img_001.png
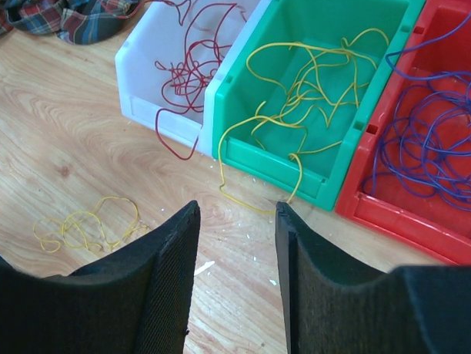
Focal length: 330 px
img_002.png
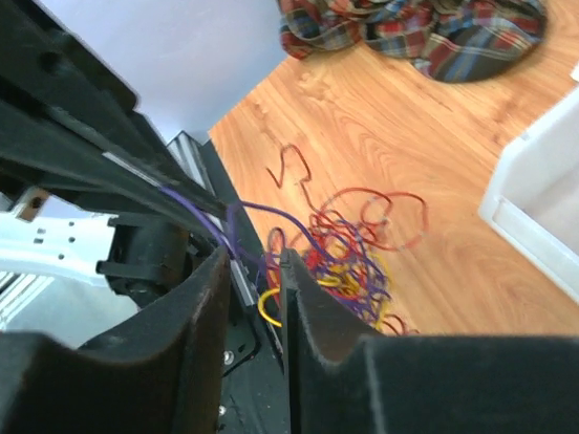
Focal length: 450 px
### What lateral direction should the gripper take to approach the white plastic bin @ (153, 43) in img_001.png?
left

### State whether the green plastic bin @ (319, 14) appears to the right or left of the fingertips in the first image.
right

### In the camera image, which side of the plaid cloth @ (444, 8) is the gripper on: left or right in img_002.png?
left

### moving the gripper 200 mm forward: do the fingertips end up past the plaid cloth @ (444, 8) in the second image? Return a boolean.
false

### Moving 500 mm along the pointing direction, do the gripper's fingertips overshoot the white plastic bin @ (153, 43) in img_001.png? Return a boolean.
true

